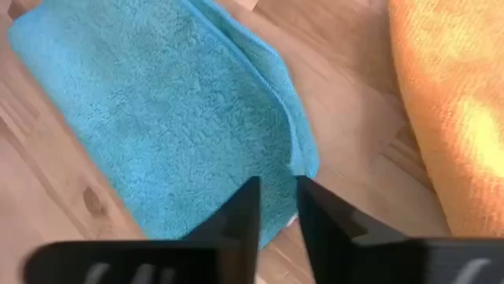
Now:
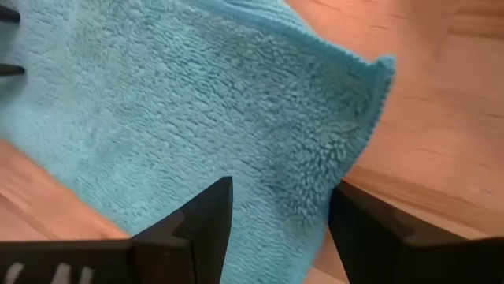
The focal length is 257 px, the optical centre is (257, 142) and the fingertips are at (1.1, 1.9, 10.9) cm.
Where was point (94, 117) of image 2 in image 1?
[125, 94]
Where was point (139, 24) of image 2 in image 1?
[192, 49]
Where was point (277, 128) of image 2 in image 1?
[261, 164]
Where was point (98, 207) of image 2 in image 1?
[101, 163]
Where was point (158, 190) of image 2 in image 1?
[156, 169]
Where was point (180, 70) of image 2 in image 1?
[210, 94]
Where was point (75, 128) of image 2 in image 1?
[105, 95]
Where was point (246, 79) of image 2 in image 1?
[253, 124]
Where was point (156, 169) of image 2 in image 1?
[161, 154]
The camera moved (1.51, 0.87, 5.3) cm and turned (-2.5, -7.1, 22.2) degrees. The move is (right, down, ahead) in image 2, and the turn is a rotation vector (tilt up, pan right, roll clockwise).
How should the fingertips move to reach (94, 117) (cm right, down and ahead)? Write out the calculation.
Match in image 1: (125, 94)
Lens distortion: small
Corrected for the turn = (125, 94) rotated by (2.5, 7.1, -22.2) degrees = (152, 131)
Disparity in x = 152 − 94 = 58 px
Pixels from centre = 152 − 257 = -105 px
Depth = (focal length × move right − pixels from centre × move ahead) ÷ disparity = (257 × 1.51 − (-105) × 5.3) ÷ 58 = (388.07 − (-556.5)) ÷ 58 = 944.57 ÷ 58 = 16.3 cm
Right of the camera ≈ -10.5 cm
Down from the camera ≈ -1.6 cm
From the fingertips = (right, down, depth) − fingertips = (-10.5, -1.6, 16.3) − (1.1, 1.9, 10.9) = (-11.6, -3.5, 5.4) cm
Between the fingers? no
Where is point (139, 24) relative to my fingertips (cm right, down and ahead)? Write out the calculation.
Match in image 1: (192, 49)
Lens distortion: small
Corrected for the turn = (192, 49) rotated by (2.5, 7.1, -22.2) degrees = (192, 65)
Disparity in x = 192 − 139 = 53 px
Pixels from centre = 192 − 257 = -65 px
Depth = (focal length × move right − pixels from centre × move ahead) ÷ disparity = (257 × 1.51 − (-65) × 5.3) ÷ 53 = (388.07 − (-344.5)) ÷ 53 = 732.57 ÷ 53 = 13.8 cm
Right of the camera = (x − centre x) × depth ÷ focal length = (139 − 257) × 13.8 ÷ 257 = -6.3 cm
Down from the camera = (y − centre y) × depth ÷ focal length = (24 − 142) × 13.8 ÷ 257 = -6.3 cm
From the fingertips = (right, down, depth) − fingertips = (-6.3, -6.3, 13.8) − (1.1, 1.9, 10.9) = (-7.4, -8.2, 2.9) cm
Between the fingers? no
